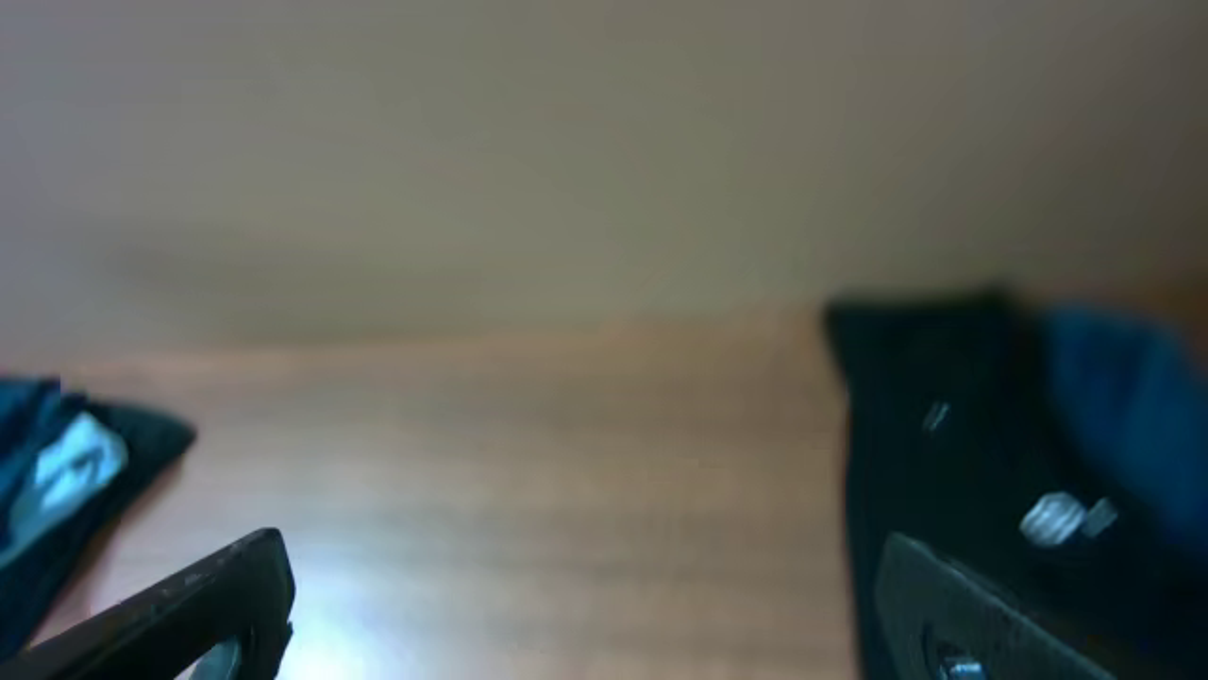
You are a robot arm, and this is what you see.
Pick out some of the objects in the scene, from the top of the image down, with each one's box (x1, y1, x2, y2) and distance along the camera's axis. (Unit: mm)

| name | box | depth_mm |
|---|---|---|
| black cloth | [825, 293, 1208, 680] | 425 |
| dark blue cloth | [1044, 308, 1208, 563] | 410 |
| black cloth | [0, 402, 194, 659] | 510 |

